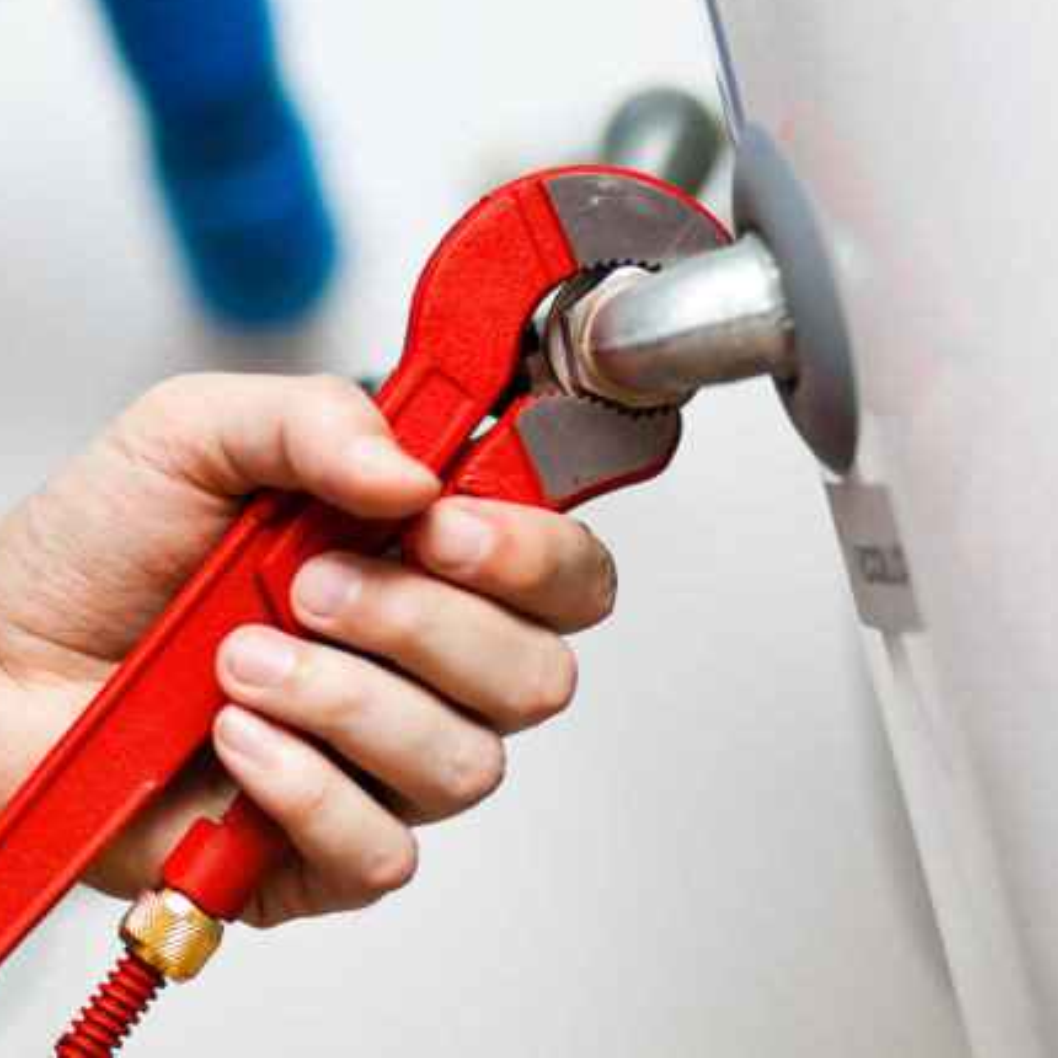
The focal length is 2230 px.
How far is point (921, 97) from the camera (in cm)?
30.8
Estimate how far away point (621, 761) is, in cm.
57.2
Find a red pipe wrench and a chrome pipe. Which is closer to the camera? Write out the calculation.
Red pipe wrench: pixel (264, 567), depth ≈ 40.4 cm
Chrome pipe: pixel (677, 328), depth ≈ 35.0 cm
Compare the depths: 35.0 < 40.4
Closer: chrome pipe
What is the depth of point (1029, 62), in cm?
29.7
